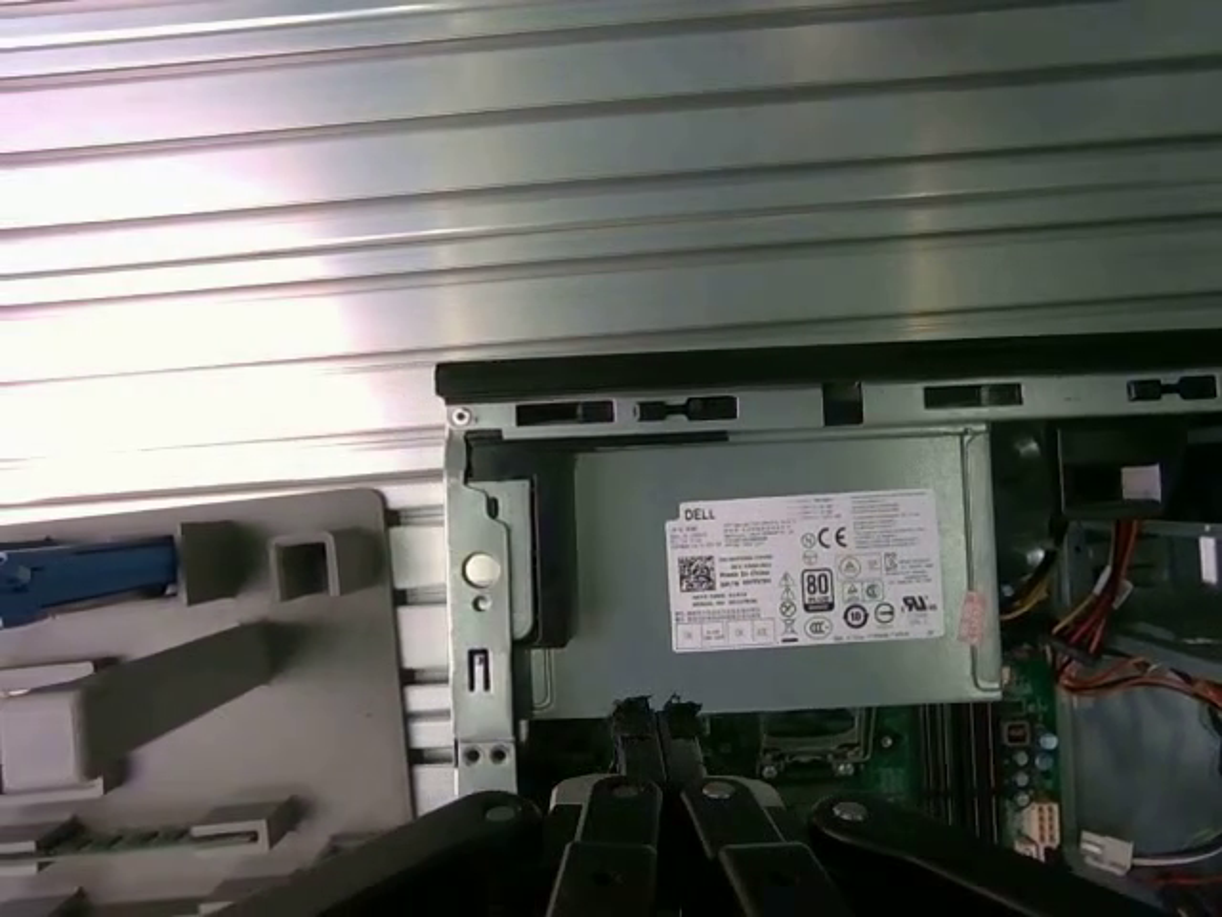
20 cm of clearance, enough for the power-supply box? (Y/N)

Y

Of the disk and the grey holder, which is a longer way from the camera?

the disk

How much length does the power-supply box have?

roughly 11.8 cm

